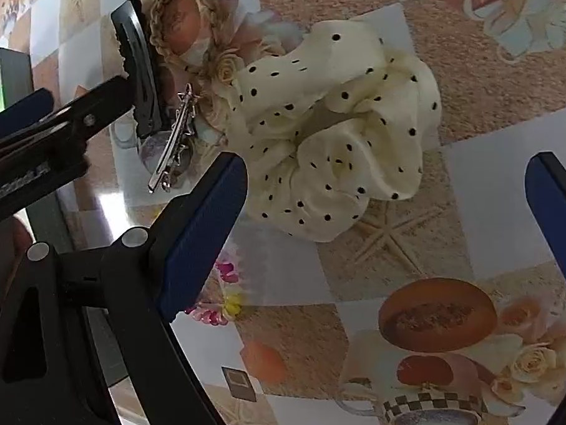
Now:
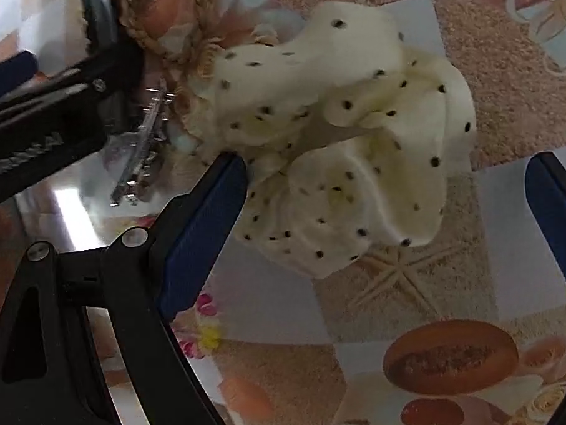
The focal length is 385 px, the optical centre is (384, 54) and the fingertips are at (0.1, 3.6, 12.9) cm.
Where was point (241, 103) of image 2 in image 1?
[266, 104]
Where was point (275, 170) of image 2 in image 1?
[286, 155]
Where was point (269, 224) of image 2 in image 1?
[283, 198]
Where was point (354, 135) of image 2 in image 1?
[350, 117]
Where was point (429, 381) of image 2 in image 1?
[419, 338]
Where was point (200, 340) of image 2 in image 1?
[224, 308]
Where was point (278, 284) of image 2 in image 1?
[288, 250]
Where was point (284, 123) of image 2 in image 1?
[298, 115]
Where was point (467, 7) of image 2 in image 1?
[431, 11]
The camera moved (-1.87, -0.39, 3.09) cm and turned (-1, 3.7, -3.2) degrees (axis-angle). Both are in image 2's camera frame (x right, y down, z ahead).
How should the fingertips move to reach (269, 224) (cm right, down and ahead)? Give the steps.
Same point in image 1: (283, 198)
Lens distortion: too large to triangulate
Depth by eye ≈ 11.1 cm
Right of the camera ≈ -3.7 cm
Down from the camera ≈ 5.4 cm
From the fingertips = (right, down, depth) − fingertips = (-3.7, 5.4, 11.1) − (0.1, 3.6, 12.9) = (-3.8, 1.8, -1.8) cm
Between the fingers? maybe
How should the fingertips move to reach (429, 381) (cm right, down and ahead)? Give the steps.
Same point in image 1: (419, 338)
Lens distortion: too large to triangulate
Depth by eye ≈ 11.3 cm
Right of the camera ≈ 1.8 cm
Down from the camera ≈ 13.2 cm
From the fingertips = (right, down, depth) − fingertips = (1.8, 13.2, 11.3) − (0.1, 3.6, 12.9) = (1.7, 9.6, -1.6) cm
Between the fingers? no
